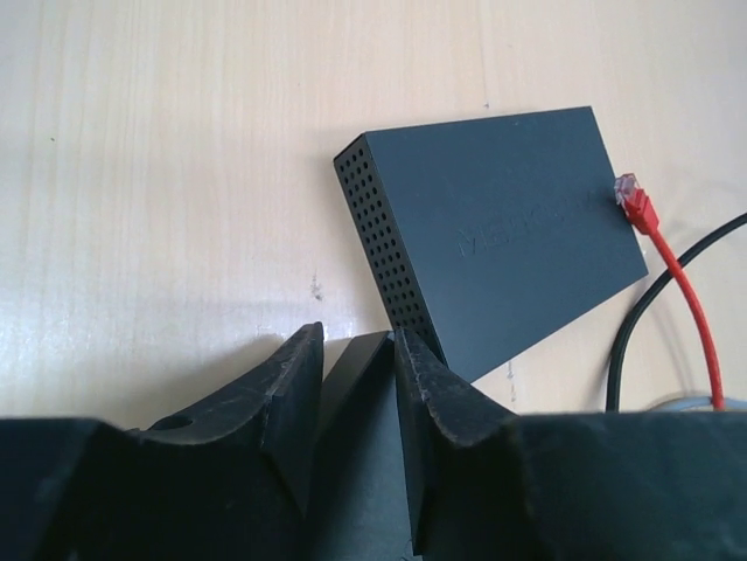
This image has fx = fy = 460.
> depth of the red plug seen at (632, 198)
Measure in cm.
22.1 centimeters
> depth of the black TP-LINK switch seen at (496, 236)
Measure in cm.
16.9 centimeters
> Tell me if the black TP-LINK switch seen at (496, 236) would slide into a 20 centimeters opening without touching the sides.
yes
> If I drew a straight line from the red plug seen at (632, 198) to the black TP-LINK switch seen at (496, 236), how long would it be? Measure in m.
0.099 meters
